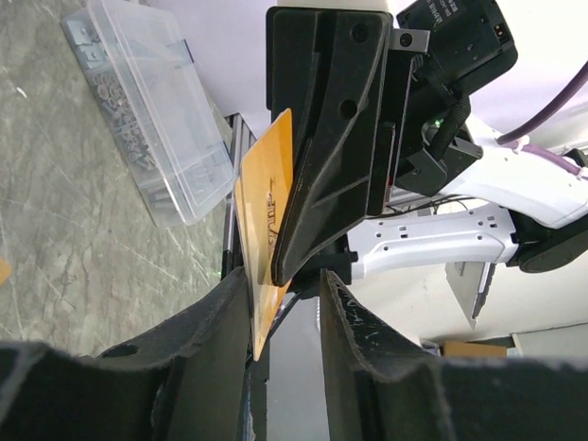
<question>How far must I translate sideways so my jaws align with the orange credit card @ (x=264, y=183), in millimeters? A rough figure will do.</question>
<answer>Left by 8 mm.</answer>
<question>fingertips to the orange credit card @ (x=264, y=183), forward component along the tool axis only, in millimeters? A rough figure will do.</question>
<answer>22 mm.</answer>
